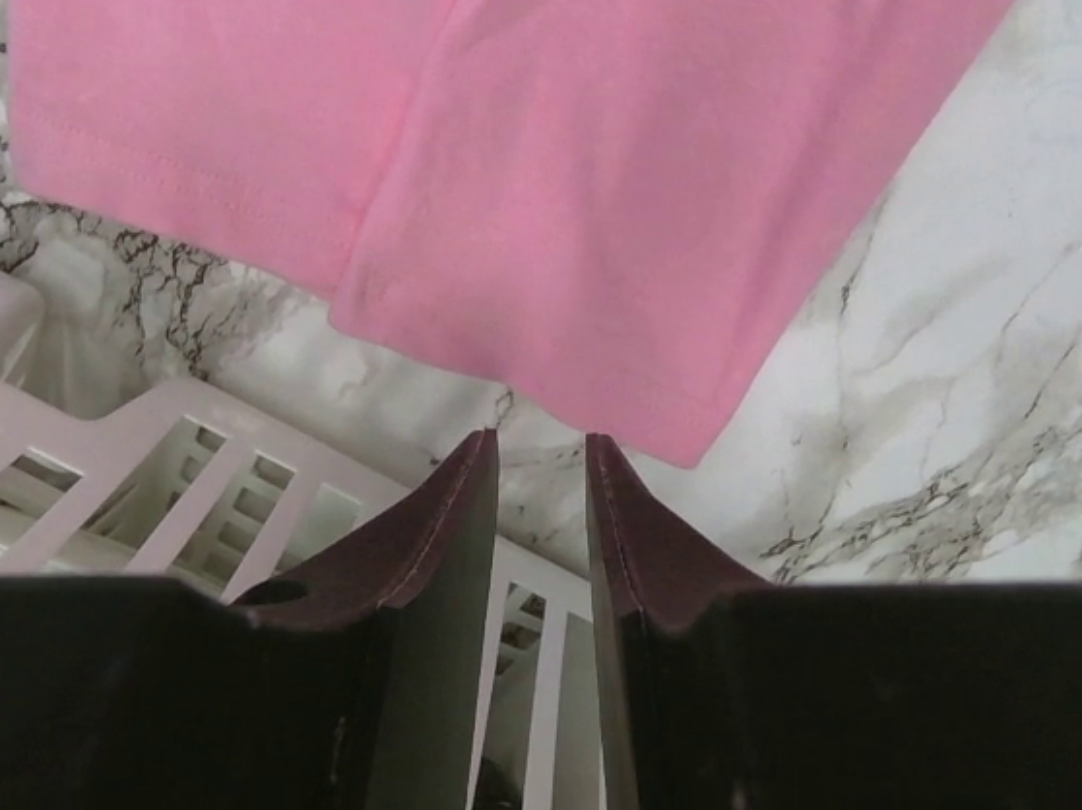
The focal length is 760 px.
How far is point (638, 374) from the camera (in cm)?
23.2
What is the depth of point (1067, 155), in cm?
18.4
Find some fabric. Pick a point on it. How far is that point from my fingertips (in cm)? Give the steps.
Where the fingertips would meet: pixel (540, 450), depth: about 14.9 cm
Fabric: pixel (565, 130), depth: about 19.6 cm
Forward = object depth - fingertip depth = 19.6 - 14.9 = 4.7 cm
Right of the fingertips: about 0.4 cm
Down from the fingertips: about -7.6 cm
Distance = sqrt(forward^2 + right^2 + down^2) = sqrt(4.7^2 + 0.4^2 + (-7.6)^2) = 8.9 cm
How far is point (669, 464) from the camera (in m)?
0.25
